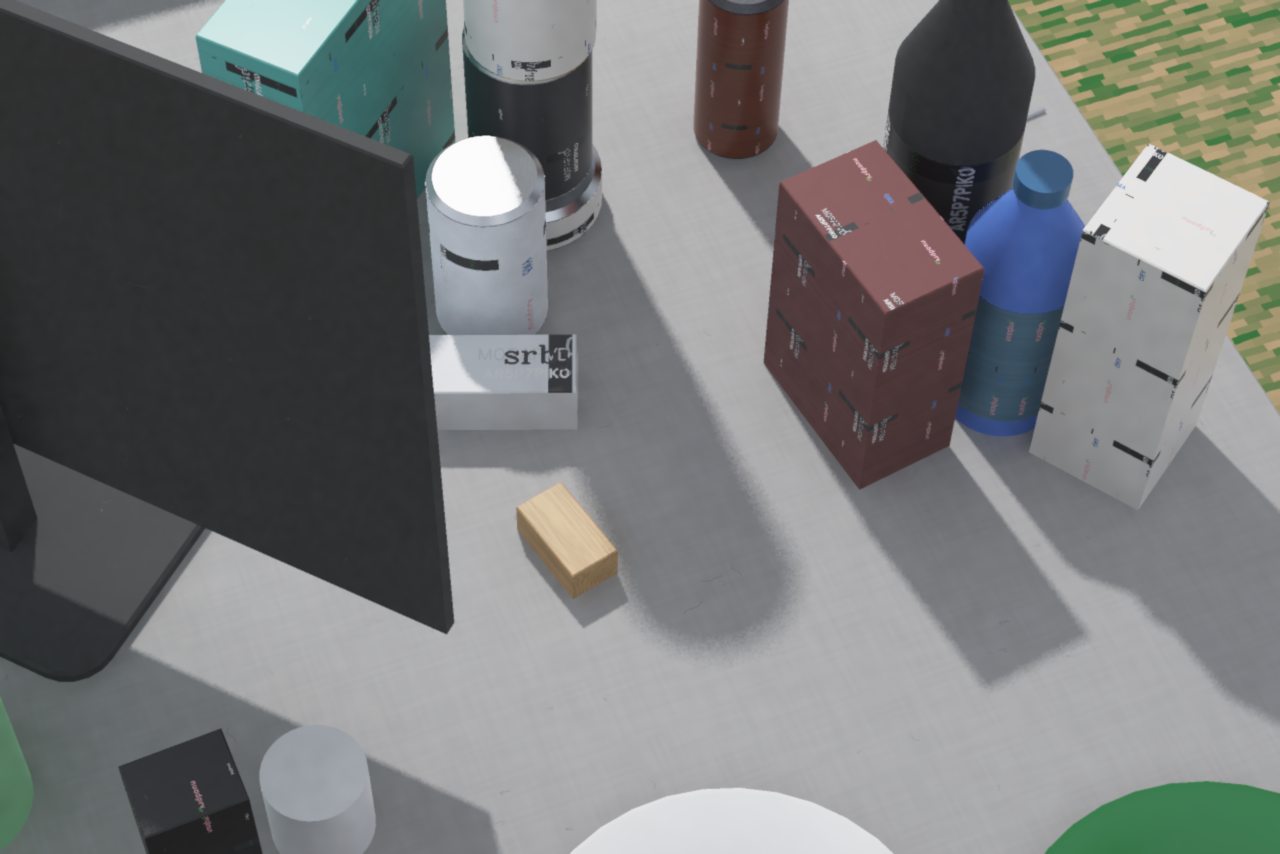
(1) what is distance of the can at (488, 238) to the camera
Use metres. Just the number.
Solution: 1.40
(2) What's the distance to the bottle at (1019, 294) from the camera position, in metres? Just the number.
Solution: 1.35
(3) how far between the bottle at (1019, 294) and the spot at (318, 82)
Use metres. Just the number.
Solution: 0.39
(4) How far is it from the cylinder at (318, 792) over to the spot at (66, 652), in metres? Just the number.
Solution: 0.19
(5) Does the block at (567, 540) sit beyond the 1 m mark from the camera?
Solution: Yes.
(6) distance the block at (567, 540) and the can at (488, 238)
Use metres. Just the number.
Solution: 0.17
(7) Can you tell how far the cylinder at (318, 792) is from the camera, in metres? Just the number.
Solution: 1.25
